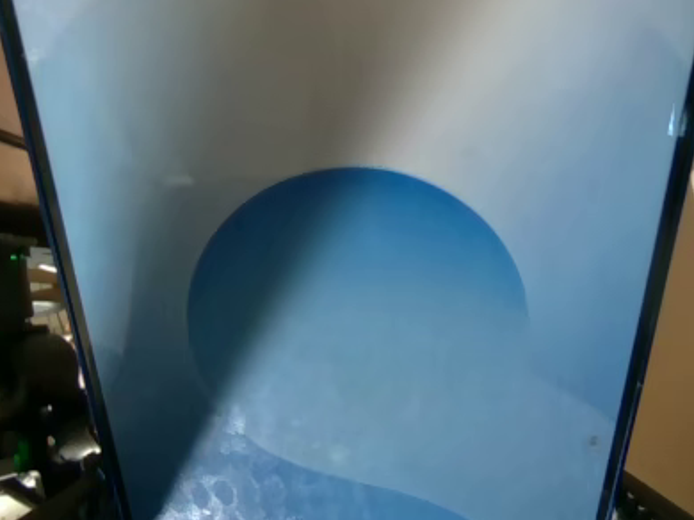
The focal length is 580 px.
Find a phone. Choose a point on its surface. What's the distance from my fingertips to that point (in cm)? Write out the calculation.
Where the fingertips would meet: at (358, 501), depth ~ 9.5 cm
Phone: at (362, 162), depth ~ 6.8 cm
Forward = object depth - fingertip depth = 6.8 - 9.5 = -2.7 cm
Right of the fingertips ~ 0.1 cm
Down from the fingertips ~ -4.9 cm
Straight-line distance = sqrt(forward**2 + right**2 + down**2) = sqrt((-2.7)**2 + 0.1**2 + (-4.9)**2) = 5.6 cm
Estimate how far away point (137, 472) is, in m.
0.09
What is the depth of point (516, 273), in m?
0.07
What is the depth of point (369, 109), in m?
0.07
